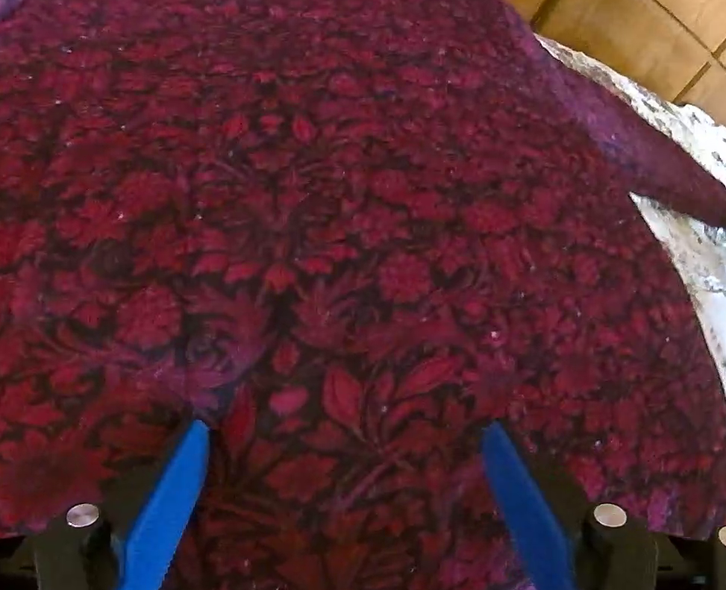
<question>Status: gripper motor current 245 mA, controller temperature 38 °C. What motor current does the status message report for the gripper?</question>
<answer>The reported gripper motor current is 245 mA.</answer>
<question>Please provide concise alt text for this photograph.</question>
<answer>A close view of patterned fabric beyond two blue-lined gripper fingers.</answer>
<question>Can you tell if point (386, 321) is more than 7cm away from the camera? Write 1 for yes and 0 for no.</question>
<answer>1</answer>
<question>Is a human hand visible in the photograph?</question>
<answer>No, none is visible.</answer>
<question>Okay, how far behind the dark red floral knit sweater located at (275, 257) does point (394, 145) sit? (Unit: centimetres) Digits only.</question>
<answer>5.0</answer>
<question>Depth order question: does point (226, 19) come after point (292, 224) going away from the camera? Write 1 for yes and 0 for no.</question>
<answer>1</answer>
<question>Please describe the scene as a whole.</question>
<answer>A dark red fabric item with a floral and leaf pattern fills most of the view, with a narrow section extending to the right. Pale patterned material lies beneath it, and a tan surface divided by dark lines appears in the upper right corner. Two gripper fingers enter from the bottom of the frame.</answer>
